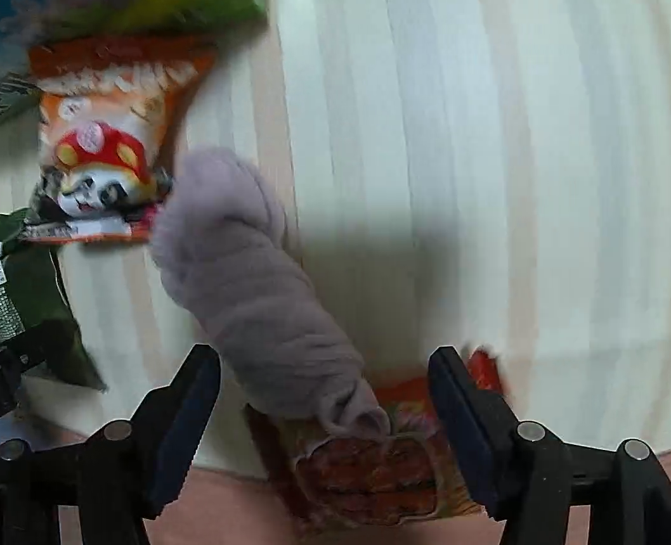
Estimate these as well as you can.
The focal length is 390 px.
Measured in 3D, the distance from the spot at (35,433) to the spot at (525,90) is fifteen inches.
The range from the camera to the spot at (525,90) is four inches.
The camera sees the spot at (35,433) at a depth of nine inches.
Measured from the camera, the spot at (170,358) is six inches away.
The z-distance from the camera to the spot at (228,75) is five inches.
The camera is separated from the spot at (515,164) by four inches.
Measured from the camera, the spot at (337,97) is five inches away.
